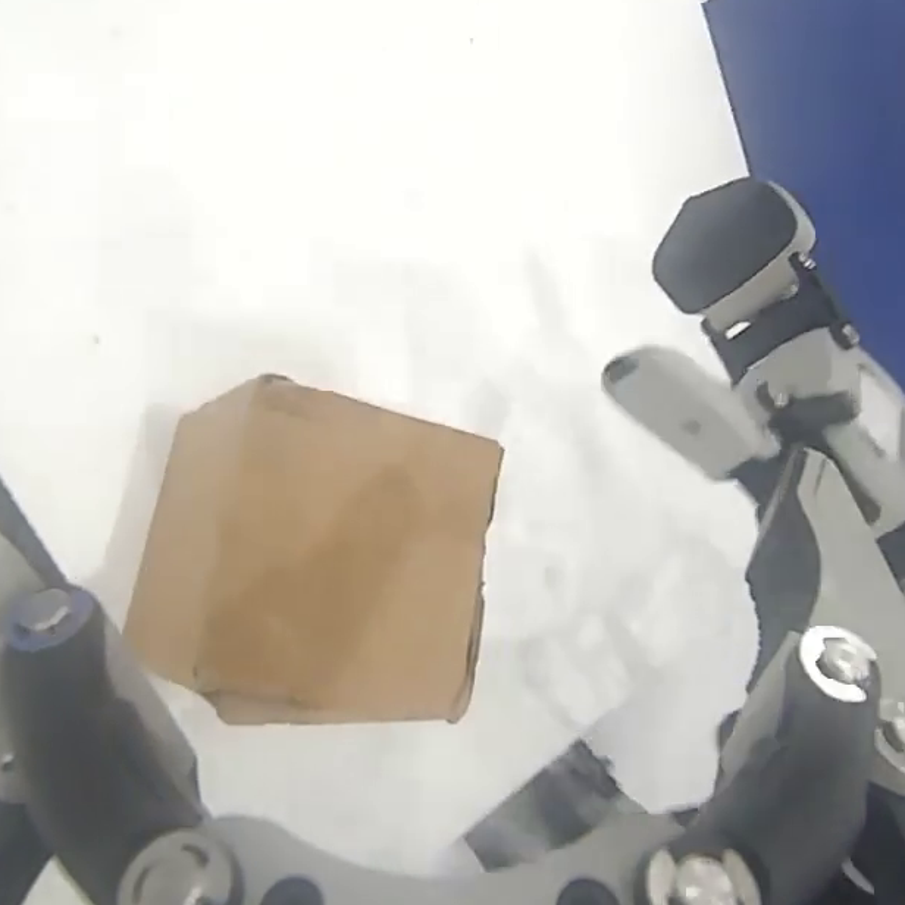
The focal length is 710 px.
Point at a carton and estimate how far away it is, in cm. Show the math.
Position in the image: (321, 554)
Edges: (283, 723), (355, 399)
Span in the image = sqrt((355 - 283)^2 + (723 - 399)^2) = 332 px
Real span: about 8.4 cm
Distance from the camera = focal length * real span / span in the image = 710 * 8.4 / 332 = 18.0 cm
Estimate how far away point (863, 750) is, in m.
0.075
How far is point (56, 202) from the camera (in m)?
0.228
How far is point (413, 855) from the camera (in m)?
0.274
